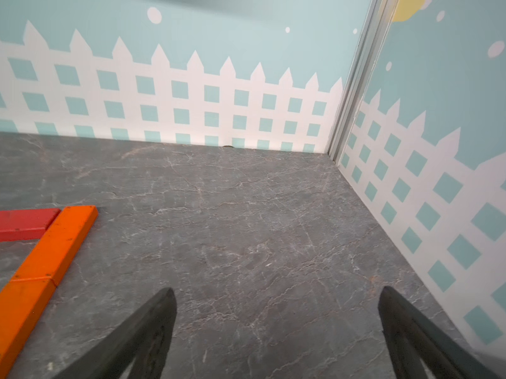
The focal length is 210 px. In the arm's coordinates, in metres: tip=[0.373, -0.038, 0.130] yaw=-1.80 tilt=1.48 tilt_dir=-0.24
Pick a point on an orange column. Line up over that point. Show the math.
Orange column: at (61, 243)
Where the gripper would land: below the picture
Offset right in the picture: about -0.201 m
Offset up in the picture: about 0.093 m
Picture right, in the arm's axes = (cos(yaw), sin(yaw)) = (cos(-1.80), sin(-1.80)) = (-0.227, -0.974)
Picture up, in the arm's axes = (-sin(yaw), cos(yaw)) = (0.974, -0.227)
Move = offset right * picture right + offset up * picture up = -0.201 * (-0.227, -0.974) + 0.093 * (0.974, -0.227) = (0.136, 0.175) m
Goal = tip + move = (0.373, -0.038) + (0.136, 0.175) = (0.509, 0.137) m
Length of the move = sqrt(0.136^2 + 0.175^2) = 0.222 m
Lined up before moving (within 0.02 m)? 0.222 >= 0.02, so no
